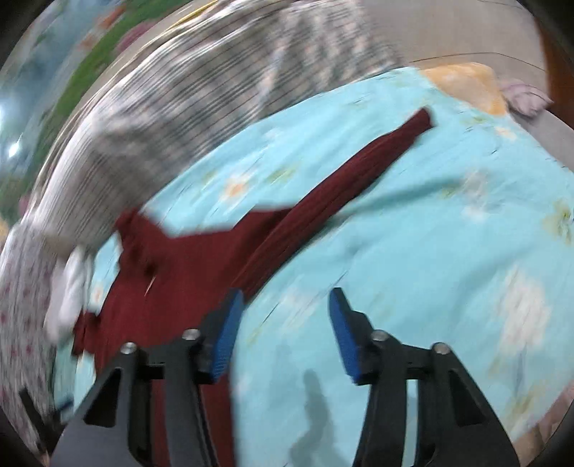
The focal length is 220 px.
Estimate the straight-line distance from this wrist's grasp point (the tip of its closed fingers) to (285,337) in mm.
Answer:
81

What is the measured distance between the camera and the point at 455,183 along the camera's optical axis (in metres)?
0.186

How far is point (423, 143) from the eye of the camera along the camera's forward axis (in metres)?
0.237

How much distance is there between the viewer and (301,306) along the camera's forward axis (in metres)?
0.202

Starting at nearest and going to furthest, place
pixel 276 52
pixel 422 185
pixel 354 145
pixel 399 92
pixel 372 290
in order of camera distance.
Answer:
pixel 372 290 < pixel 422 185 < pixel 354 145 < pixel 399 92 < pixel 276 52

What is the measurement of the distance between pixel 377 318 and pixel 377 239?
0.078 m

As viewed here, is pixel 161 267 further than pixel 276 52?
No

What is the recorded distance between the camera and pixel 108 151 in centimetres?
43.4

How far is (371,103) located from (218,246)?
0.395m

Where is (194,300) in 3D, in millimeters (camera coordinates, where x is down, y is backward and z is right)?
(88, -282, -126)

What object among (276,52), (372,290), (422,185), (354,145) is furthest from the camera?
(276,52)

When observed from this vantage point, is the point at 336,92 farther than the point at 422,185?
Yes

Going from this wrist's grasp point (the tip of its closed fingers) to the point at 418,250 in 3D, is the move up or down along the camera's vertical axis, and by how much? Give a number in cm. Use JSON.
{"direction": "up", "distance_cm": 2.4}

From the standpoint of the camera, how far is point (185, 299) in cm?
29.2

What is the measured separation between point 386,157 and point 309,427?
0.298 m

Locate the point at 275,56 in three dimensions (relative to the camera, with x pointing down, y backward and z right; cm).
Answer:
(-46.1, -42.5, -2.4)

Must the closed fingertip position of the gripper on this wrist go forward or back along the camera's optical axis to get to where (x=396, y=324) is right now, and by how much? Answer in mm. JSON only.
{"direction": "forward", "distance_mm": 26}

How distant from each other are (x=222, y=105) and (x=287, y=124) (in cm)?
19.6

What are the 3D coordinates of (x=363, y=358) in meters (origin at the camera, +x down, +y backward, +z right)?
(0.043, -0.067, 0.028)

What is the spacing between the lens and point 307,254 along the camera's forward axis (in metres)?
0.237

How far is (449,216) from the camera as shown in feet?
0.575

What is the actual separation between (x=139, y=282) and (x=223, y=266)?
25.4cm

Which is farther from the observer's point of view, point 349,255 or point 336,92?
point 336,92

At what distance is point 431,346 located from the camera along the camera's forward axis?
13.0 cm

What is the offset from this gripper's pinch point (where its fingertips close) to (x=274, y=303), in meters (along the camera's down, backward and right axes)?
(0.031, -0.089, -0.011)

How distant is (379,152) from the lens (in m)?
0.246

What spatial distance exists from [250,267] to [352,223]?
0.123 m
